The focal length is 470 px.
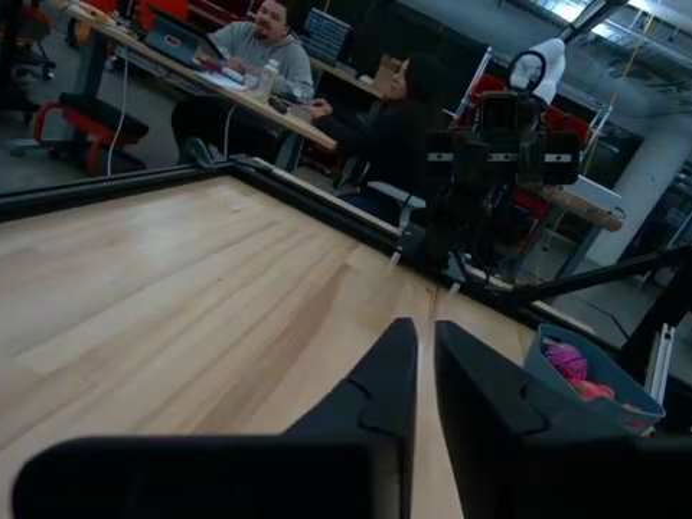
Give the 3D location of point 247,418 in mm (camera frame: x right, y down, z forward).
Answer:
(-68, 110, 327)

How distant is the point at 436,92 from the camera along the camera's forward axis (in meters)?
2.03

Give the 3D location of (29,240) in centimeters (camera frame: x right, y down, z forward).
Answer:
(-26.5, -1.6, 41.2)

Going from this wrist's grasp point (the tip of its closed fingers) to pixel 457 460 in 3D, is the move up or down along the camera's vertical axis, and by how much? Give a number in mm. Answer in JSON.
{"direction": "down", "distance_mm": 17}

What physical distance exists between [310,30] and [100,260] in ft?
15.96

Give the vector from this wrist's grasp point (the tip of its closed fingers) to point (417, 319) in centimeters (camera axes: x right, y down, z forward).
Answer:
(7.0, 5.4, 46.2)

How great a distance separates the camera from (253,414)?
33.1 centimetres

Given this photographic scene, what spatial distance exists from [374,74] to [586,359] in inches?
184.66

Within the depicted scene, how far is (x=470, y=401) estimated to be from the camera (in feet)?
0.25

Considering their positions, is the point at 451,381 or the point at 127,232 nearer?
the point at 451,381

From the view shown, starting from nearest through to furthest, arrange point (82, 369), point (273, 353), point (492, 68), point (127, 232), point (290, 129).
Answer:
point (82, 369)
point (273, 353)
point (127, 232)
point (290, 129)
point (492, 68)

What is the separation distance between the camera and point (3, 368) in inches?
11.39

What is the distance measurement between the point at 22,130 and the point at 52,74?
86.5cm

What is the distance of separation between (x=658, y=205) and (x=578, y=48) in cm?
182.7

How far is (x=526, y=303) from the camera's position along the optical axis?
29.57 inches

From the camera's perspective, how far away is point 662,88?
4.50m

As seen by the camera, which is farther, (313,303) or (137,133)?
(137,133)

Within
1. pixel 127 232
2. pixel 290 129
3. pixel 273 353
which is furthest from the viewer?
pixel 290 129

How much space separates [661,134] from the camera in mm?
4576

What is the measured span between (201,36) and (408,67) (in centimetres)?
91.7

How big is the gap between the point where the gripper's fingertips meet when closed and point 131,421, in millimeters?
246

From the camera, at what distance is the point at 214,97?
2.42 meters

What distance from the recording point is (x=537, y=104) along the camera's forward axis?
24.17 inches

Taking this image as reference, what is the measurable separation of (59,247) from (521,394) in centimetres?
44.4

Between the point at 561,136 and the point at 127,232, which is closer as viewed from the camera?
the point at 127,232

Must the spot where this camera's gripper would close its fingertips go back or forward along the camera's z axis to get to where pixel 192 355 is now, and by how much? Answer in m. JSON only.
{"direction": "forward", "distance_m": 0.254}

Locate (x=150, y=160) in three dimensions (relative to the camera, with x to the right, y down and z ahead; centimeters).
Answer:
(-114.4, -58.1, 284.2)
